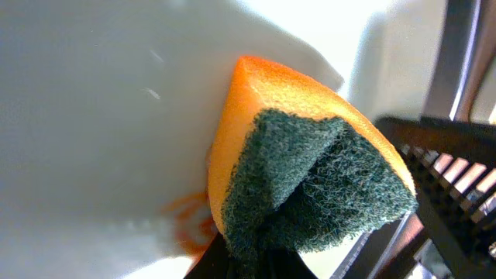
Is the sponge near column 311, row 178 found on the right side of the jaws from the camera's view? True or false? True.
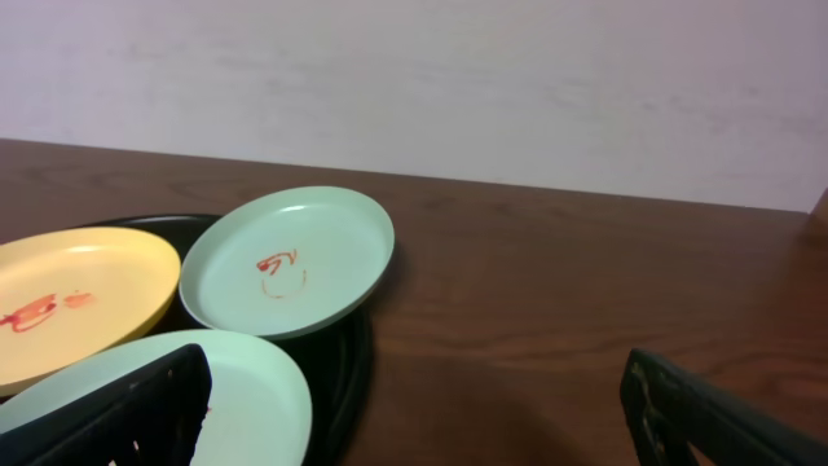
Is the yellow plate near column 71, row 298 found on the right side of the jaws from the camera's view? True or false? False.
